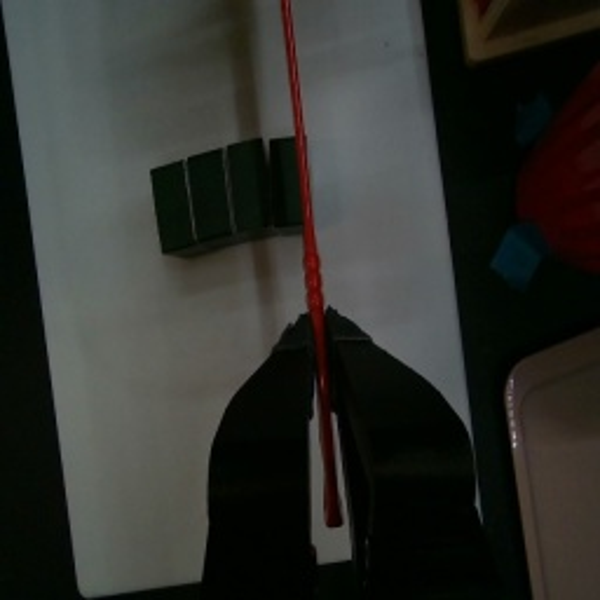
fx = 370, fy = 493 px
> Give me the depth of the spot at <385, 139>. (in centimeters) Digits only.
21.3
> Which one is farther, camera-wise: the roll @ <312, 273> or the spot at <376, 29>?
spot at <376, 29>
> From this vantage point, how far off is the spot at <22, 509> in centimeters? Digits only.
23.3
